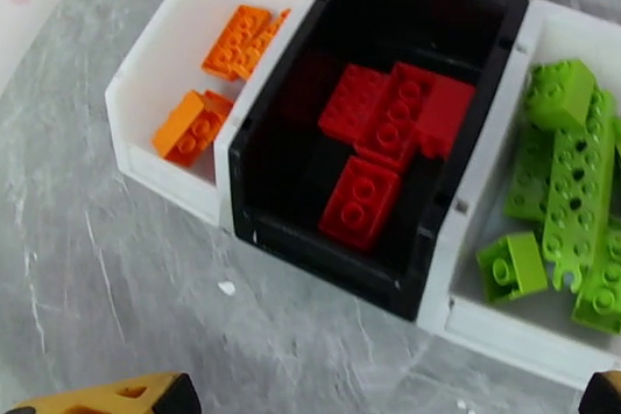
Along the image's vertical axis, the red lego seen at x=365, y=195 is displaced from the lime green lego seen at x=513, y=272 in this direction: up.
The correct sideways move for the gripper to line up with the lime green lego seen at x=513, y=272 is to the right.
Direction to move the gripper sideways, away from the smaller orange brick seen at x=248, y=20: right.
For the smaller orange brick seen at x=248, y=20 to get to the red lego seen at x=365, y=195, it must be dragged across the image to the right.
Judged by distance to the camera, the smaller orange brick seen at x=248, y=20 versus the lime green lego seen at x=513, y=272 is farther.
